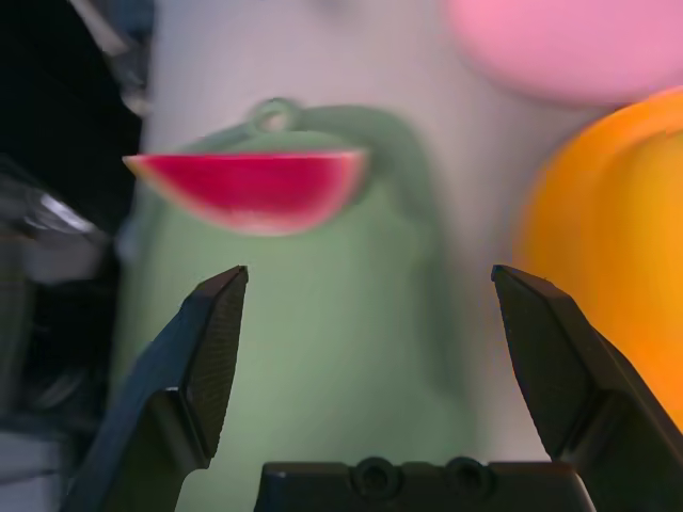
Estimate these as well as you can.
The picture puts the surface at <519, 261> at a depth of 23.6cm.
From where the picture was taken, the surface at <336, 411> is about 23.7cm away.
Compared with the surface at <538, 317>, the surface at <429, 312> is farther from the lens by 14.0cm.
